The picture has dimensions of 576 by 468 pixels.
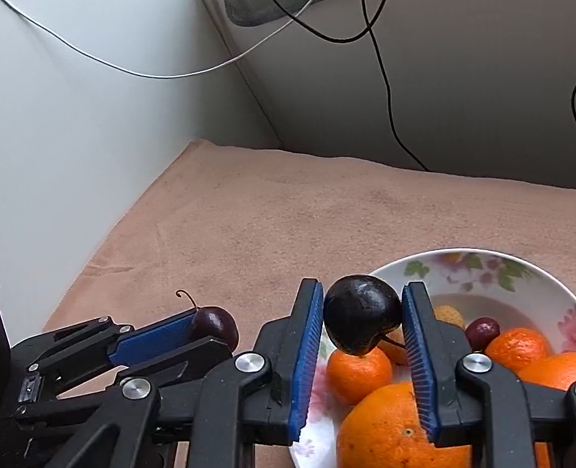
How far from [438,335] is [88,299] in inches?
17.58

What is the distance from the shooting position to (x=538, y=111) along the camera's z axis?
30.6 centimetres

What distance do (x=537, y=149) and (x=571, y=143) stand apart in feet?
0.14

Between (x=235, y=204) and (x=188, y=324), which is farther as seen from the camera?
(x=235, y=204)

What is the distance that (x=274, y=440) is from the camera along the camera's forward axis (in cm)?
7.1

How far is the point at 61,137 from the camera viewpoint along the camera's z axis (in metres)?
0.39

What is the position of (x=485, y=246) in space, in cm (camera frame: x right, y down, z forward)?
(13.5, 1.1, 23.3)

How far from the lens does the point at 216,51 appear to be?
52.4cm

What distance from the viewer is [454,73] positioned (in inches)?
13.29

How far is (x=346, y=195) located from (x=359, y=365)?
175 millimetres

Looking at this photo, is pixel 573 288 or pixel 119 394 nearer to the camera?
pixel 119 394

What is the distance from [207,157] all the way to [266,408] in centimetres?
44.9

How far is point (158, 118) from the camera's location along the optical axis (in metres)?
0.49

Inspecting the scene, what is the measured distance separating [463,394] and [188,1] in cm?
57.2

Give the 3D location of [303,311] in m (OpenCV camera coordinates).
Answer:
(0.004, 0.022, 0.104)

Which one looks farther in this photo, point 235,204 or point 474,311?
point 235,204

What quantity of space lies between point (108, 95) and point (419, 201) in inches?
15.62

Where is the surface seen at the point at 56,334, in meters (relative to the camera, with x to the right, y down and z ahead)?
(-0.143, 0.063, 0.191)

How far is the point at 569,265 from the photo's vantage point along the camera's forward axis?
0.19 meters

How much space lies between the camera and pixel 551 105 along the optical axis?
0.29m

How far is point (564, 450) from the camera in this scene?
53 mm

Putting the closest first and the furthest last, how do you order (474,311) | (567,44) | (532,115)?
(474,311)
(567,44)
(532,115)

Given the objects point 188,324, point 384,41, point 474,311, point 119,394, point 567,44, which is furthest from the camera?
point 384,41
